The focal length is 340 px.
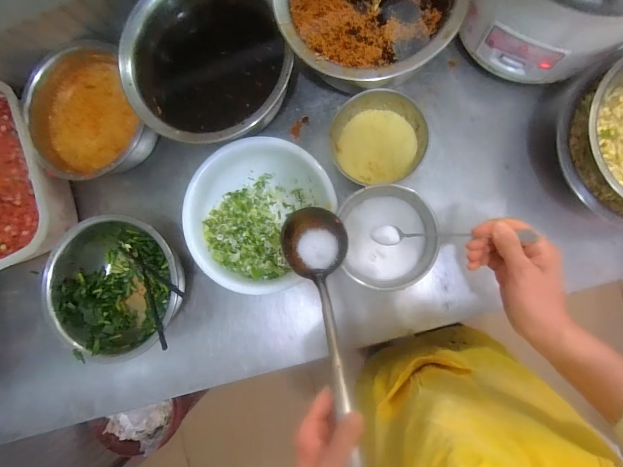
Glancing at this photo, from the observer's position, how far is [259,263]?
1.801ft

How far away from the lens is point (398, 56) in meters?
0.50

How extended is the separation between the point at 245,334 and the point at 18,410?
523 millimetres

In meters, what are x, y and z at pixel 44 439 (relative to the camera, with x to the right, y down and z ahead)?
(-0.728, 0.562, 0.918)

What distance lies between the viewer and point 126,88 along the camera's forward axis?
514mm

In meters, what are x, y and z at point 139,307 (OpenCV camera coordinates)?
(-0.326, 0.140, 0.636)

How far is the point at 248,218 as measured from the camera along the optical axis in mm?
598

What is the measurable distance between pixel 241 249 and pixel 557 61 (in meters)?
0.54

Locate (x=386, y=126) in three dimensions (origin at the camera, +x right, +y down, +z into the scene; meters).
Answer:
(0.126, -0.179, 0.566)

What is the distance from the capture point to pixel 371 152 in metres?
0.57

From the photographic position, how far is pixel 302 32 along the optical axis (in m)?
0.53

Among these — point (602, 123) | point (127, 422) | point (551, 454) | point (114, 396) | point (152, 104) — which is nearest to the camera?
point (551, 454)

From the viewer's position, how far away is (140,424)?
42.27 inches

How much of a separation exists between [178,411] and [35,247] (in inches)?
28.66

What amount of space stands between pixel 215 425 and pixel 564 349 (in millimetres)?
1580

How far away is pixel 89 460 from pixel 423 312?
44.87 inches

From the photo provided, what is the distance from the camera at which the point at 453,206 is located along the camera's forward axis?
1.836ft

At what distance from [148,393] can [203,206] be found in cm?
36.7

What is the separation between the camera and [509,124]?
56.1 centimetres

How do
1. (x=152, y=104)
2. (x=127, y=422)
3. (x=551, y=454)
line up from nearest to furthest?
(x=551, y=454) < (x=152, y=104) < (x=127, y=422)

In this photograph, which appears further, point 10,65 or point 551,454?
point 10,65

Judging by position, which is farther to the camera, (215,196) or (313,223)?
(215,196)

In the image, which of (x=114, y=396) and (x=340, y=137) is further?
(x=114, y=396)
